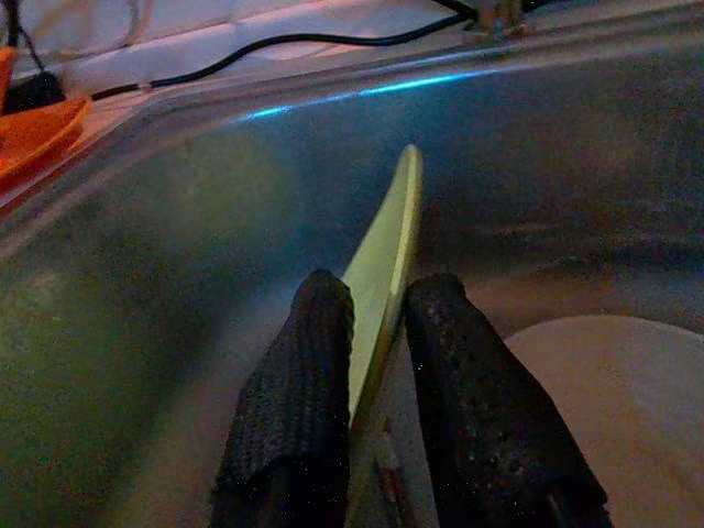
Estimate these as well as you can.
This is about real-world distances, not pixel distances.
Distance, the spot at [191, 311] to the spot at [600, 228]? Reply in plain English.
Around 0.286 m.
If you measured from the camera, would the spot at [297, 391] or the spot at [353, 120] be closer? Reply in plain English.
I'd say the spot at [297, 391].
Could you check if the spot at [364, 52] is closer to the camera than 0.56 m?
Yep
